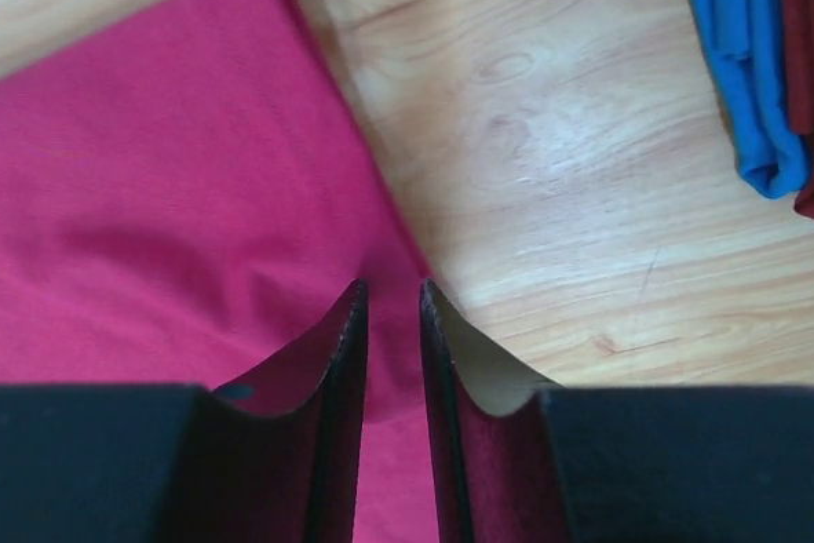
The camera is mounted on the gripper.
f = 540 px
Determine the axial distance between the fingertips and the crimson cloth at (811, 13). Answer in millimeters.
The along-axis distance from the fingertips to the crimson cloth at (811, 13) works out to 20 millimeters.

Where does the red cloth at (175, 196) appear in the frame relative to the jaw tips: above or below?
In the frame, the red cloth at (175, 196) is above the jaw tips.

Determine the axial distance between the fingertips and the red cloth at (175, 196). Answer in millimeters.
The along-axis distance from the fingertips to the red cloth at (175, 196) works out to 24 millimeters.

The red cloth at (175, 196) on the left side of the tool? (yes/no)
yes

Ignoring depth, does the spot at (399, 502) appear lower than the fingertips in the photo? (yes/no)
Yes.

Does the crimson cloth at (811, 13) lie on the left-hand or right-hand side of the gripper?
To bring the tool in line with the crimson cloth at (811, 13), nudge it right.

